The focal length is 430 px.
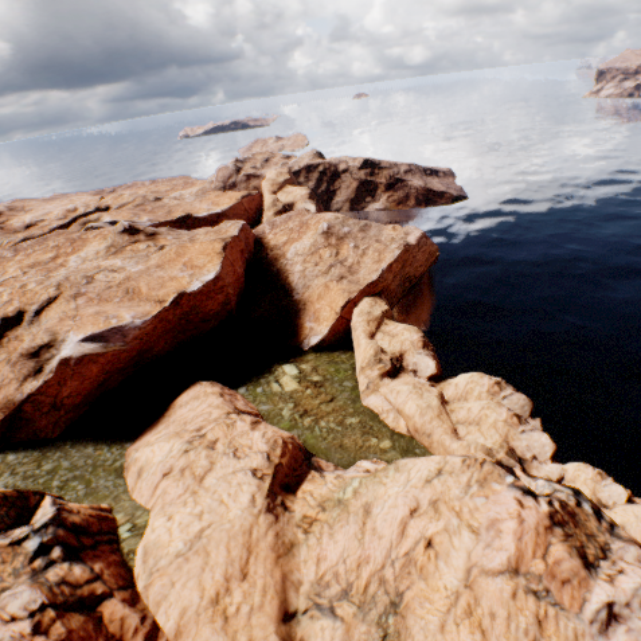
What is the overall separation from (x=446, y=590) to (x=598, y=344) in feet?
109

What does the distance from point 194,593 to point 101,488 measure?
12023mm

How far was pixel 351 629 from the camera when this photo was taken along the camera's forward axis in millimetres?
19678

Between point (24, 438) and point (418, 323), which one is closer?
point (24, 438)

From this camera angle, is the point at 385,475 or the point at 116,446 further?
the point at 116,446

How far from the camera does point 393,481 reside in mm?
23592

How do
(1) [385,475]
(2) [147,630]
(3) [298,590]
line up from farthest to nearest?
(1) [385,475], (3) [298,590], (2) [147,630]

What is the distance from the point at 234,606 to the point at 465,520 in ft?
36.2

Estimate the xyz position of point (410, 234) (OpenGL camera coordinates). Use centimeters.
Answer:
(1179, 1122, -5389)

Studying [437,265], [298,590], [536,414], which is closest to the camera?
[298,590]

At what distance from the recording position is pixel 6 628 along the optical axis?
17758mm

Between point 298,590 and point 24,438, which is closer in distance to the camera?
point 298,590

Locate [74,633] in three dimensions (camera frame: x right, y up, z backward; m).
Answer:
(-9.28, -11.91, -18.60)

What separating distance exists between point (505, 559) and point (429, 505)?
12.7ft

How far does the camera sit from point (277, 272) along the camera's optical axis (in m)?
59.1

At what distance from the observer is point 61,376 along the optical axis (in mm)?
33443

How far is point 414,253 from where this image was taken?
173 ft

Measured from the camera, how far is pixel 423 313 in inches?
2034

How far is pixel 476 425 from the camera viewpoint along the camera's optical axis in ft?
106

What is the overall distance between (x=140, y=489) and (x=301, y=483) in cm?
1018

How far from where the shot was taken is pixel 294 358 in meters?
44.9

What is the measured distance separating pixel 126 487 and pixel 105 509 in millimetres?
2285

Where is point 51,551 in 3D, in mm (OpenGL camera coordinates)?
(-11536, -9942, -20912)
